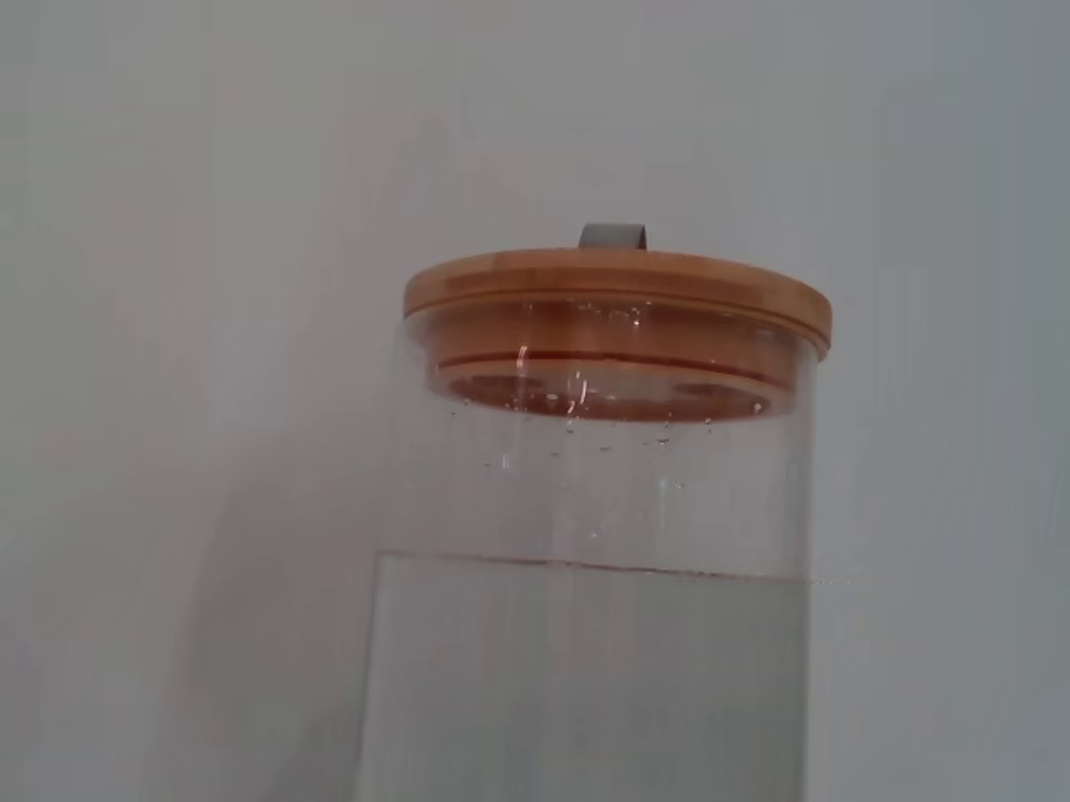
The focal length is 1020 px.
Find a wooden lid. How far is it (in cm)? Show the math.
Pixel: (611, 274)
Opposite edges: (420, 273), (830, 312)
Apparent size = √((830 - 420)² + (312 - 273)²) = 412 px
Real size ≈ 12.8 cm
Distance from the camera = focal length × real size / apparent size = 1020 × 12.8 / 412 = 31.7 cm
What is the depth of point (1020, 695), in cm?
47.3
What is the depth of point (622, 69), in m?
0.49
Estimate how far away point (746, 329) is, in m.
0.30
